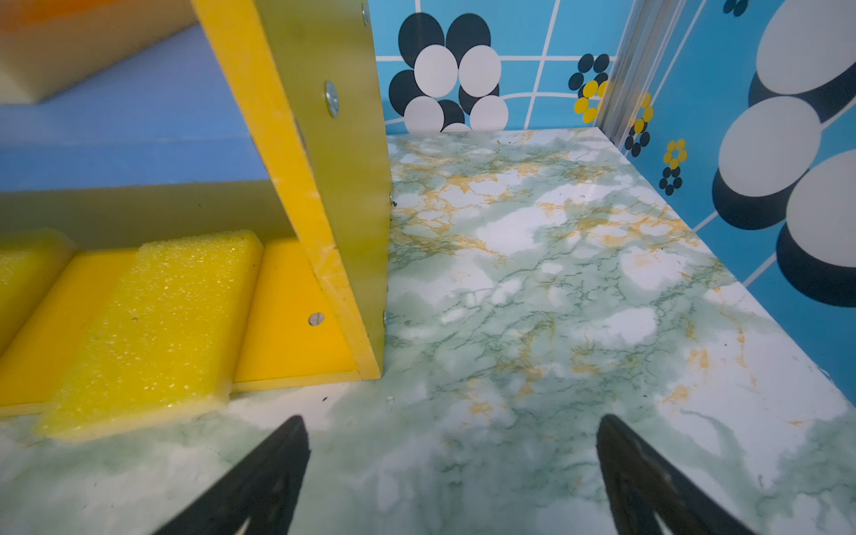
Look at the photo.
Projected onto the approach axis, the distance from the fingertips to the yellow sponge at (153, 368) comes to 1.9 inches.
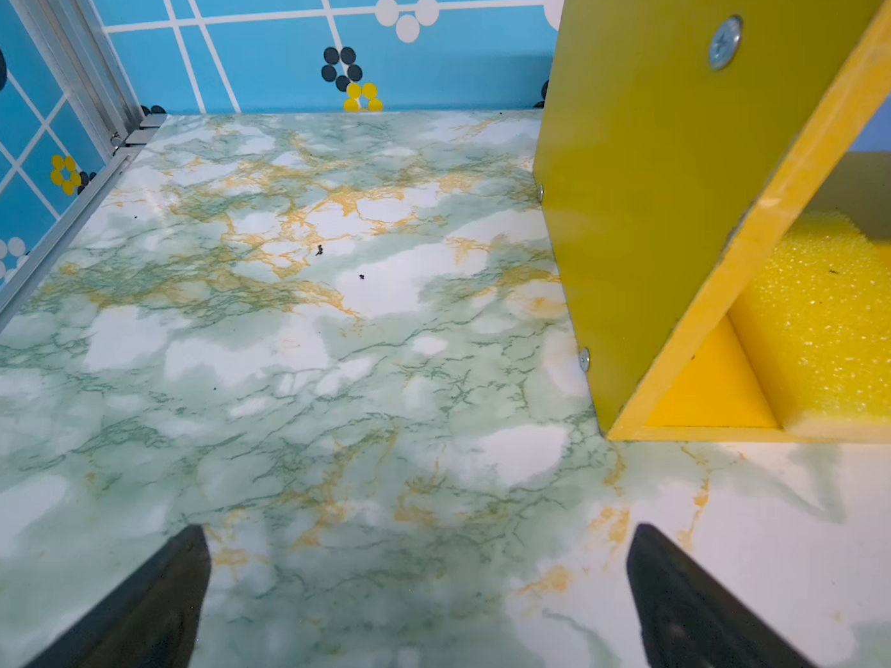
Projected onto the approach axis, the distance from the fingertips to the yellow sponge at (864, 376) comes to 3.2 inches.
